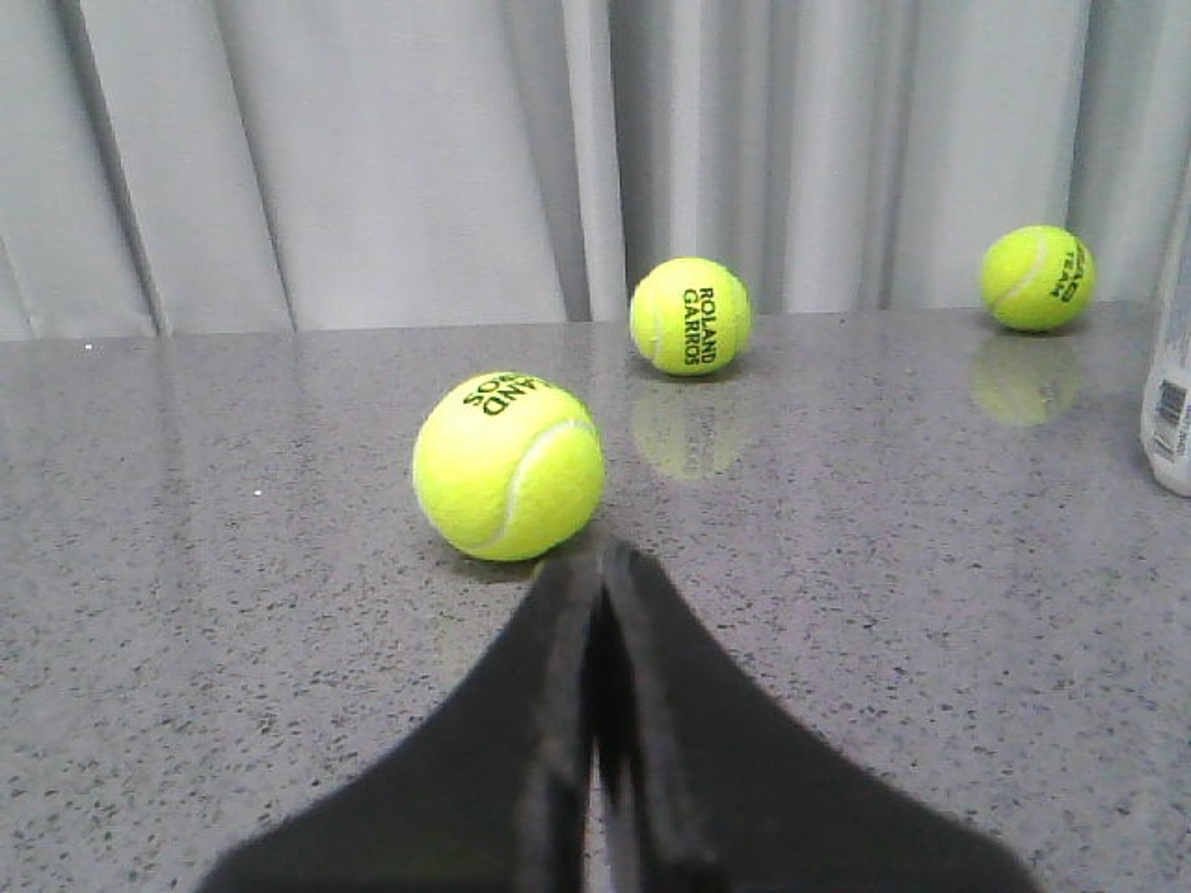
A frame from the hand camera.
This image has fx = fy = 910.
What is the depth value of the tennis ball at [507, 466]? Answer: Looks like 0.298m.
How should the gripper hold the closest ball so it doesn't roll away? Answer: Close gently around its middle, from both sides.
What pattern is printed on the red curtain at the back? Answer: The curtain is plain and pale grey, not red.
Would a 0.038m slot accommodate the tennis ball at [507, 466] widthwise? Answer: No
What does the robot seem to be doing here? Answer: It seems to be reaching toward the nearest ball to pick it up.
